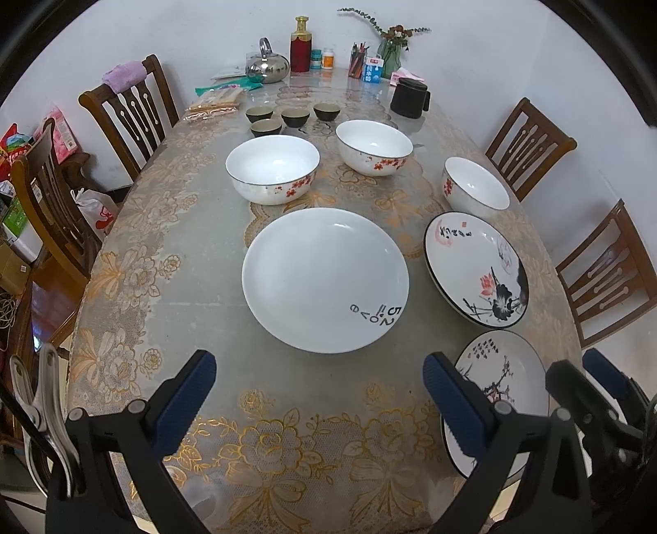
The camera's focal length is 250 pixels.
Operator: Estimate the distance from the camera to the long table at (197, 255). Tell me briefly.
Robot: 0.292 meters, roughly.
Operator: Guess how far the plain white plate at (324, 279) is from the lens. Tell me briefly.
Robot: Roughly 0.287 meters from the viewpoint.
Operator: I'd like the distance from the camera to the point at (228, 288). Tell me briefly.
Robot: Close to 0.273 meters.
